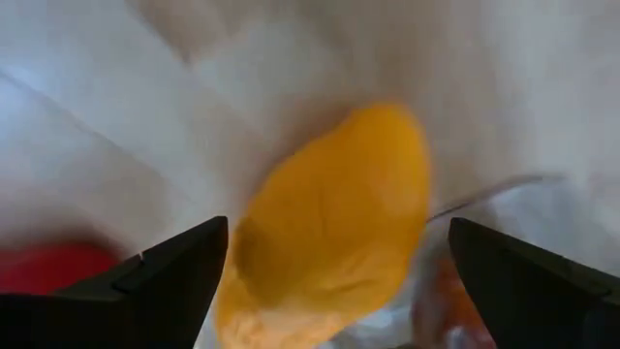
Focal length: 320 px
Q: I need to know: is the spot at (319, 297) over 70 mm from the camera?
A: Yep.
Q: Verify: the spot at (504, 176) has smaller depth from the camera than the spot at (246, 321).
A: Nope.
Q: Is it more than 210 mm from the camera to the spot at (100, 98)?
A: Nope.
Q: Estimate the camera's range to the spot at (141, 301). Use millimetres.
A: Approximately 62 mm.
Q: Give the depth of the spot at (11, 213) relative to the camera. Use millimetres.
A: Approximately 132 mm.
